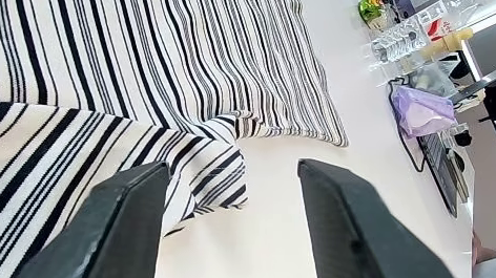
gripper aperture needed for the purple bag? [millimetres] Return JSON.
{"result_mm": 114}
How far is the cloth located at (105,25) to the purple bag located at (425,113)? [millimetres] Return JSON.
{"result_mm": 649}
